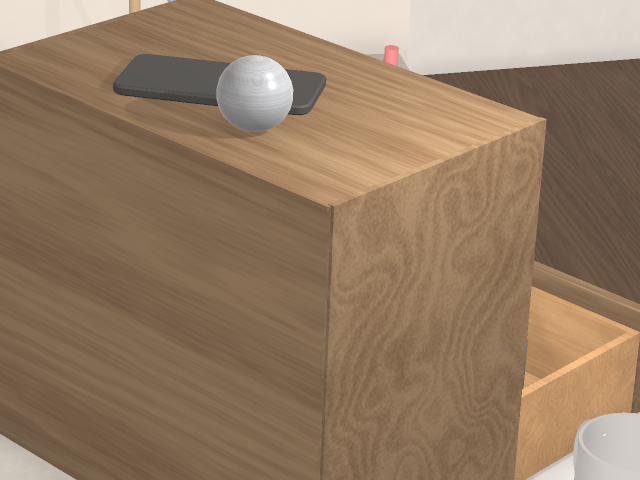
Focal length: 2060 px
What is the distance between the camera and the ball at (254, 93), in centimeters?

The distance from the camera to the ball at (254, 93) is 151 centimetres.

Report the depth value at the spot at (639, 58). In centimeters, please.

The spot at (639, 58) appears at a camera distance of 485 centimetres.

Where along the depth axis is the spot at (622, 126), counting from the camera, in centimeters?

The photo places the spot at (622, 126) at a depth of 447 centimetres.

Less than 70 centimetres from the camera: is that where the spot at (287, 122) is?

nope

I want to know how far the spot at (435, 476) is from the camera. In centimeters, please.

Judging by eye, the spot at (435, 476) is 163 centimetres from the camera.

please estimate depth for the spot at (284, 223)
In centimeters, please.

The spot at (284, 223) is at a depth of 146 centimetres.

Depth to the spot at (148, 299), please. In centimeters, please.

The distance from the camera to the spot at (148, 299) is 160 centimetres.

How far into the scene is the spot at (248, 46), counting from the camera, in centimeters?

Along the camera's viewing axis, the spot at (248, 46) is 171 centimetres out.

